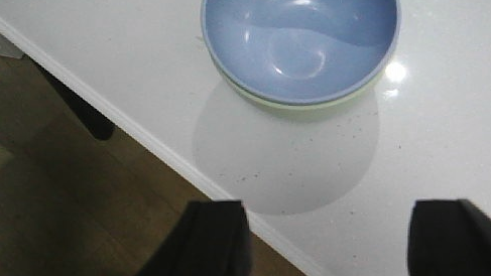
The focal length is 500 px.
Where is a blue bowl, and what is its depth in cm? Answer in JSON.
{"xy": [301, 7], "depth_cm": 39.7}
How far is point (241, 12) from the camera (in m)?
0.374
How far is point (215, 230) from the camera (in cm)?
9.8
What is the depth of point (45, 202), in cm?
112.3
